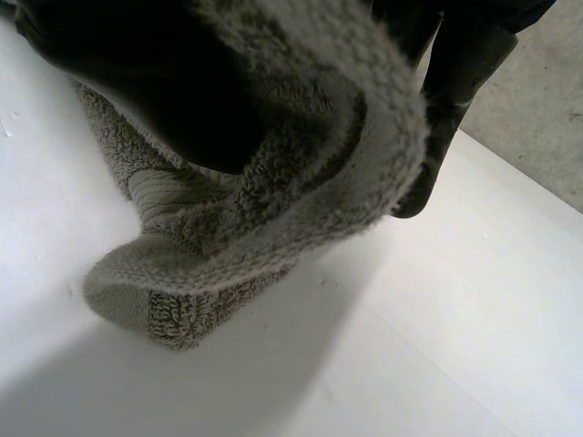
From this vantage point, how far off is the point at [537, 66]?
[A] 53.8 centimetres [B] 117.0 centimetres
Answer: A
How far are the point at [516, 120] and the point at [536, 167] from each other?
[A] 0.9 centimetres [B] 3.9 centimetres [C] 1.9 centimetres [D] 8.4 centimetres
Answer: D
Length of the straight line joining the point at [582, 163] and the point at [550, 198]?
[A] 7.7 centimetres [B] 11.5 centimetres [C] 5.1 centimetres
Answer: A
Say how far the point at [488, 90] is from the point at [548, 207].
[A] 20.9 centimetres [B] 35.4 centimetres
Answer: A
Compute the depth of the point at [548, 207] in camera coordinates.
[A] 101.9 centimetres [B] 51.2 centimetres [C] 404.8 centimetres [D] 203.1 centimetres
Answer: B
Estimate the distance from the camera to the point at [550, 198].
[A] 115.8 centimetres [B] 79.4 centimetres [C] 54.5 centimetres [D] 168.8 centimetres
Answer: C
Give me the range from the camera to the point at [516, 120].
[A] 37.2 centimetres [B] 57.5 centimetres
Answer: B
